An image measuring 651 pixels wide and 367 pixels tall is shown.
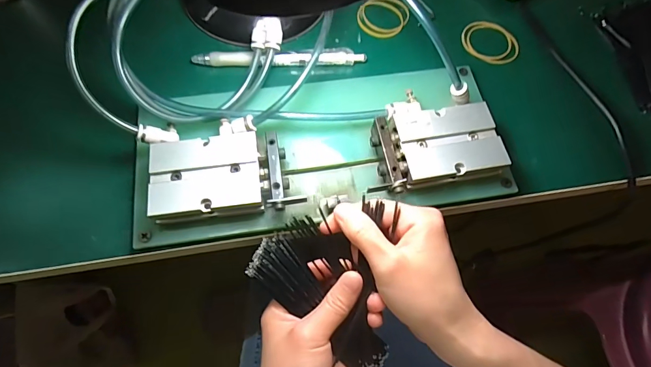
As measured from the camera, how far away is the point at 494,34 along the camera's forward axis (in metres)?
0.34

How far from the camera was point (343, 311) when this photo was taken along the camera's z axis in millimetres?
235

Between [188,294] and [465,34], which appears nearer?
[465,34]

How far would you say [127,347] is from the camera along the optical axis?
843mm

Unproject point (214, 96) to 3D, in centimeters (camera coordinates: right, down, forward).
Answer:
(-8.6, -6.7, 28.0)

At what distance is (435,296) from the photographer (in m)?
0.21

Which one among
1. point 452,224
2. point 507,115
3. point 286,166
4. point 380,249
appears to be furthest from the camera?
point 452,224

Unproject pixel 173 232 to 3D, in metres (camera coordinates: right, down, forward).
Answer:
(-0.107, 0.034, 0.254)

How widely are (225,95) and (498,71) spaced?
0.790ft

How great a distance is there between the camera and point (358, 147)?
0.28 meters

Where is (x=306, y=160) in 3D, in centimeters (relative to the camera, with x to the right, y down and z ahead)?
(-1.4, -1.7, 27.8)

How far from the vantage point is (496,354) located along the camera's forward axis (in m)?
0.21

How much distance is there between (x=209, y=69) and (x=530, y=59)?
29.0 cm

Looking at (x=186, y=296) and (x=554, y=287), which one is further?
(x=186, y=296)

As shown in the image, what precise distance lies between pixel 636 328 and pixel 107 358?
970 millimetres

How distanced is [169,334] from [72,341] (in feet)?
0.99

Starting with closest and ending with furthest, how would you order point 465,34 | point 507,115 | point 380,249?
point 380,249, point 507,115, point 465,34

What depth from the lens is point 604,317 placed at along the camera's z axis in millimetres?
582

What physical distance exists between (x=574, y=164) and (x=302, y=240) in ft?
0.74

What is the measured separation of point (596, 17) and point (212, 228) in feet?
1.34

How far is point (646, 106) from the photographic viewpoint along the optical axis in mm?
315

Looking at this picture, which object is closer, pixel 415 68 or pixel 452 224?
pixel 415 68

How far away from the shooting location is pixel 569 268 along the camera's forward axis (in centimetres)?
79.9
